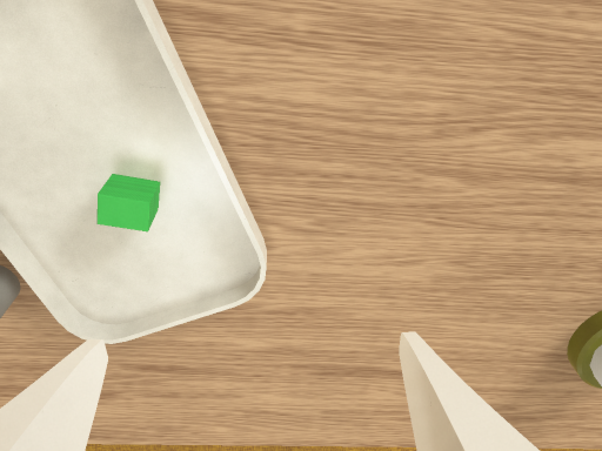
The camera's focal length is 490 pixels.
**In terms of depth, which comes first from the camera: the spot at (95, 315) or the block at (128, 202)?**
The block at (128, 202)

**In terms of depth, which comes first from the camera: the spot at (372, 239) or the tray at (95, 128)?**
The tray at (95, 128)

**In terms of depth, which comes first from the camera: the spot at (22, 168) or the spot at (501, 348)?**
The spot at (22, 168)

